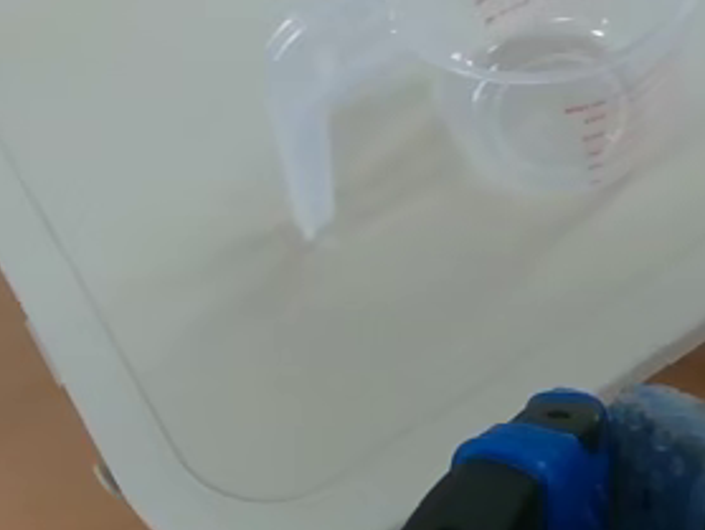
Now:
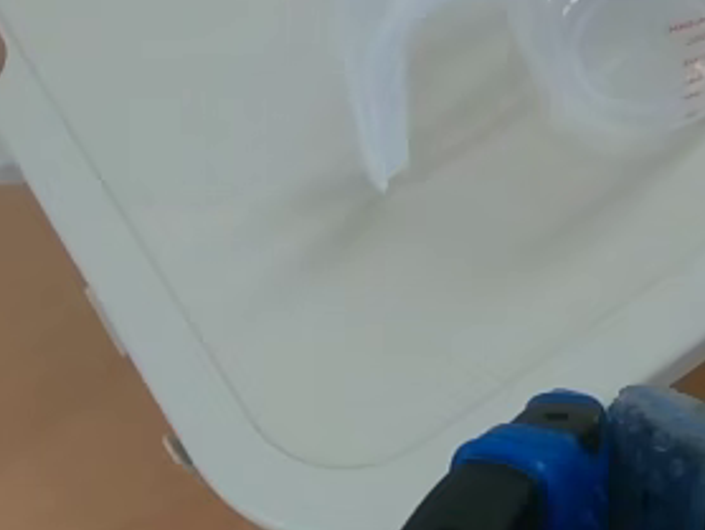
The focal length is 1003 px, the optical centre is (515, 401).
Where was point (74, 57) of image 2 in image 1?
[22, 101]
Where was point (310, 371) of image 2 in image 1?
[235, 408]
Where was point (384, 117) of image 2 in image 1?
[310, 176]
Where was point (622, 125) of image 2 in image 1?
[535, 187]
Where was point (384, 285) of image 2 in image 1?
[308, 329]
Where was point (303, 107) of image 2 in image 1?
[238, 158]
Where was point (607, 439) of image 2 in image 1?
on the gripper
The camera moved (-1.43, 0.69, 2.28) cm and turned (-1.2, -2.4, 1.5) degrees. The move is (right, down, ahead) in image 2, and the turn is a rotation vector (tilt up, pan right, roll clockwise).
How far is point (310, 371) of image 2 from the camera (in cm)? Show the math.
In image 1: (235, 408)
Lens distortion: small
With the camera's turn undone = (235, 408) rotated by (1.2, 2.4, -1.5) degrees = (280, 394)
Disparity in x = 280 − 310 = -30 px
Pixels from centre = 280 − 515 = -235 px
Depth = (focal length × move right − pixels from centre × move ahead) / disparity = (1003 × (-1.43) − (-235) × 2.28) / (-30) = (-1434.29 − (-535.8)) / (-30) = -898.49 / (-30) = 29.9 cm
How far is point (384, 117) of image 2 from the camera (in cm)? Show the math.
In image 1: (310, 176)
Lens distortion: small
With the camera's turn undone = (310, 176) rotated by (1.2, 2.4, -1.5) degrees = (346, 161)
Disparity in y = 161 − 117 = 44 px
Pixels from centre = 161 − 401 = -240 px
Depth = (focal length × move down − pixels from centre × move ahead) / disparity = (1003 × 0.69 − (-240) × 2.28) / 44 = (692.07 − (-547.2)) / 44 = 1239.27 / 44 = 28.2 cm
